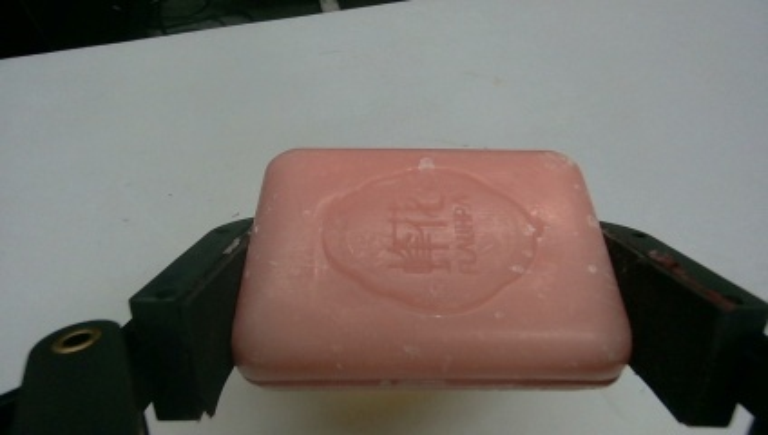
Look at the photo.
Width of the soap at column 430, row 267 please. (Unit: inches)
1.9

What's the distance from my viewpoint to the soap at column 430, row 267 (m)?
0.076

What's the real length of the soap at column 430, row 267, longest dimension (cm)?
7.3

